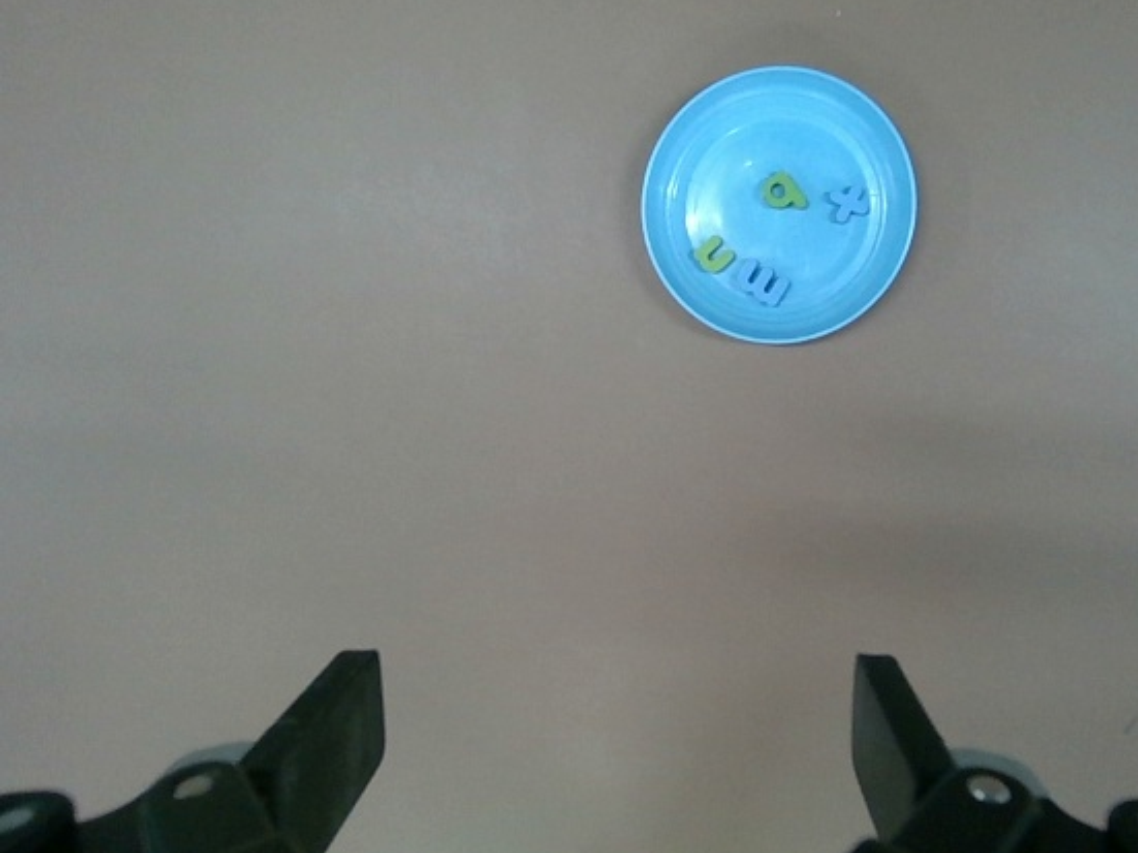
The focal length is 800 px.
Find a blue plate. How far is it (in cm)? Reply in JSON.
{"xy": [777, 186], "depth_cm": 60.0}
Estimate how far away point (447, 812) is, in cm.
68.8
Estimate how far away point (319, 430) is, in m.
0.66
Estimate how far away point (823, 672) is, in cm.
64.9
